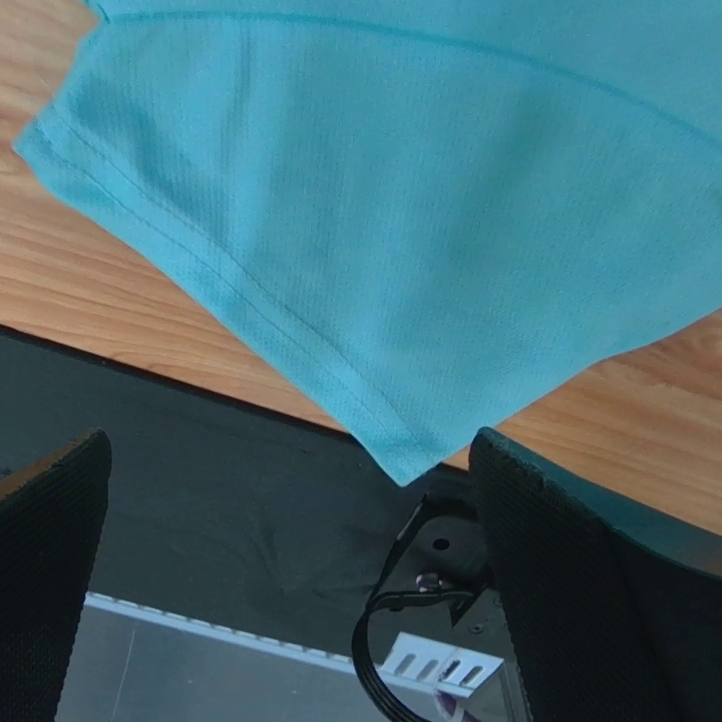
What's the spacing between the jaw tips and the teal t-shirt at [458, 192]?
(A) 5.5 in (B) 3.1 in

B

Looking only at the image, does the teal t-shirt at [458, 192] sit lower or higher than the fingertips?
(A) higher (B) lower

A

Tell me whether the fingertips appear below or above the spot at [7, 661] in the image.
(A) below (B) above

B

